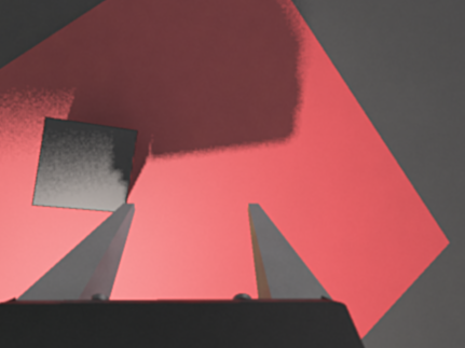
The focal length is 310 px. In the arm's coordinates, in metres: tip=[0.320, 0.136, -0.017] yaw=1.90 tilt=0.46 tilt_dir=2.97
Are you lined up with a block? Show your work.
Block: pixel (84, 165)
Going straight down, the gripper lands at: (173, 182)
Offset right in the image ~ -0.050 m
Offset up in the image ~ 0.016 m
Image right, in the arm's axes = (cos(yaw), sin(yaw)) = (cos(1.90), sin(1.90)) = (-0.323, 0.946)
Image up, in the arm's axes = (-sin(yaw), cos(yaw)) = (-0.946, -0.323)
Move = offset right * image right + offset up * image up = -0.050 * (-0.323, 0.946) + 0.016 * (-0.946, -0.323) = (0.001, -0.052) m
Target = tip + move = (0.320, 0.136) + (0.001, -0.052) = (0.321, 0.084) m
Distance to move = sqrt(0.001**2 + (-0.052)**2) = 0.052 m
Lined up (within 0.02 m)? 0.052 >= 0.02, so no
